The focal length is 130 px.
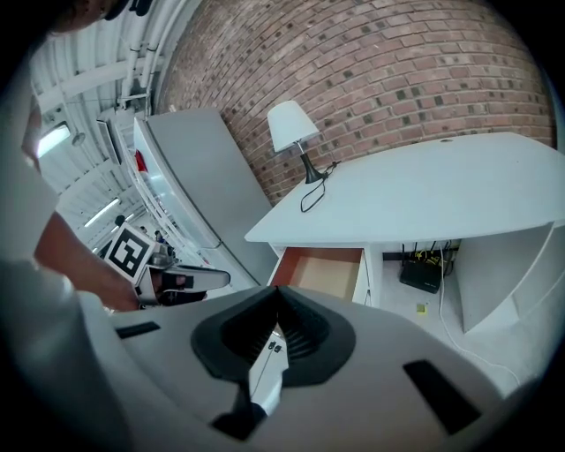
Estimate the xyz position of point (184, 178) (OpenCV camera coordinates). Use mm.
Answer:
(-505, -235, 597)

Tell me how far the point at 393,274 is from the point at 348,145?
0.852m

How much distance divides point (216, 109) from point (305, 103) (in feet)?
2.184

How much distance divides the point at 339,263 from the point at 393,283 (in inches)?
23.48

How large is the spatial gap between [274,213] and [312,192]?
0.162 meters

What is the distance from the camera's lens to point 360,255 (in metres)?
0.370

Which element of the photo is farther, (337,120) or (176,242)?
(176,242)

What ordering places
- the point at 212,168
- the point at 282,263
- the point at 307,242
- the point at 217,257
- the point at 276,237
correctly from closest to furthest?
1. the point at 307,242
2. the point at 276,237
3. the point at 282,263
4. the point at 212,168
5. the point at 217,257

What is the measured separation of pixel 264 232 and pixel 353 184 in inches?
12.14

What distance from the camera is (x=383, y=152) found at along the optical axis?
507 mm

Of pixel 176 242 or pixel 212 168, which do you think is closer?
pixel 212 168

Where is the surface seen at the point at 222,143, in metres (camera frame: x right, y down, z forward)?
(-0.397, -0.540, 0.780)

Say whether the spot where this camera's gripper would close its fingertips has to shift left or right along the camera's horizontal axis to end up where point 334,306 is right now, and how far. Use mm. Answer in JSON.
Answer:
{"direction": "right", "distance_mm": 37}

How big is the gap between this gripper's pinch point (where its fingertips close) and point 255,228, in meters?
0.369

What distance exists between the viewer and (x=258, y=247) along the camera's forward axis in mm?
923

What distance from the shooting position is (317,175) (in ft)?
1.953

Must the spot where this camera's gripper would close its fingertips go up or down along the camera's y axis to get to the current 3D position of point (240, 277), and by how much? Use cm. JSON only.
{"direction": "down", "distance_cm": 30.4}

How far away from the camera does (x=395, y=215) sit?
191 mm

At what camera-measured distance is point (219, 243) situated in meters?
0.717

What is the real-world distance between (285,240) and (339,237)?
0.129 m

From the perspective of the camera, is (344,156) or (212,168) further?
(212,168)

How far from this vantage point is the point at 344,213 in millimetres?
276

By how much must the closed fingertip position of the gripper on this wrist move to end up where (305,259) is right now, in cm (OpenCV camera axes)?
(11.3, 9.8, 44.2)

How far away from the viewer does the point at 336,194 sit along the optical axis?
371 millimetres

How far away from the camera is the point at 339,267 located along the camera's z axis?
1.421 feet

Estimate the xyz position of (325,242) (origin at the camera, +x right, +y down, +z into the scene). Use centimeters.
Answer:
(8.4, 3.6, 24.5)

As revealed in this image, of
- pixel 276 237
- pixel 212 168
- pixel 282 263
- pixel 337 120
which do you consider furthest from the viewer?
pixel 212 168
